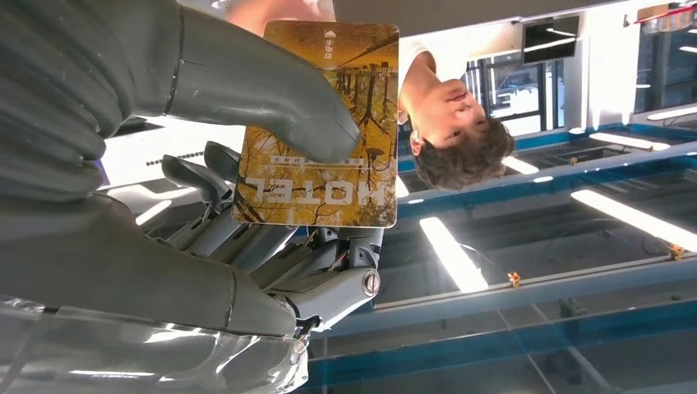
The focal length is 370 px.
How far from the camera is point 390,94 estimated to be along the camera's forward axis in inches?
5.25

